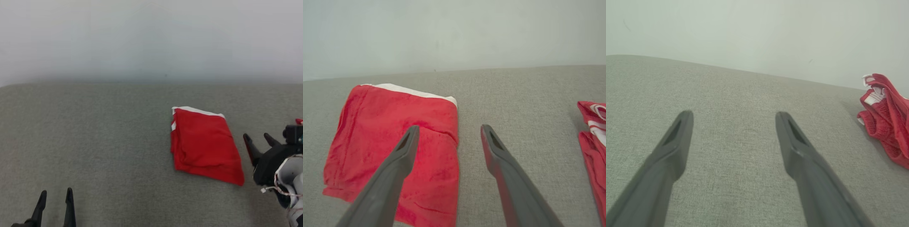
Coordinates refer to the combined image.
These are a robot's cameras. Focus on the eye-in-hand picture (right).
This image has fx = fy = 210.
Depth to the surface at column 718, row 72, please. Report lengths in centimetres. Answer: 44.7 centimetres
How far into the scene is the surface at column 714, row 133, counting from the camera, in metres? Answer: 0.268 metres
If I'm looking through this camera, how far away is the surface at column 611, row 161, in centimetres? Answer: 20.4 centimetres
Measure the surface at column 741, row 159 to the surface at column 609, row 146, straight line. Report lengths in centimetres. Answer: 15.7 centimetres
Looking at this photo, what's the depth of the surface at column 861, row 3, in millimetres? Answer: 617 millimetres
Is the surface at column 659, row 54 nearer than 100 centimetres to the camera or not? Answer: Yes
